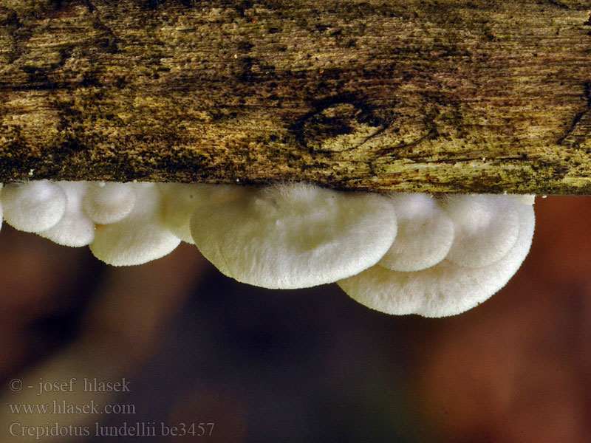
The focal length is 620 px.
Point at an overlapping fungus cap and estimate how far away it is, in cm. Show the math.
Position in the image: (294, 233)
Edges: (193, 238), (396, 229)
Span in the image = sqrt((396 - 193)^2 + (238 - 229)^2) = 203 px
True span: about 1.5 cm
Depth = focal length * true span / span in the image = 620 * 1.5 / 203 = 4.6 cm
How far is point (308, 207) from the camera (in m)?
0.05
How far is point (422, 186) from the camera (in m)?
0.05
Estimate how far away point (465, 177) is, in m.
0.04
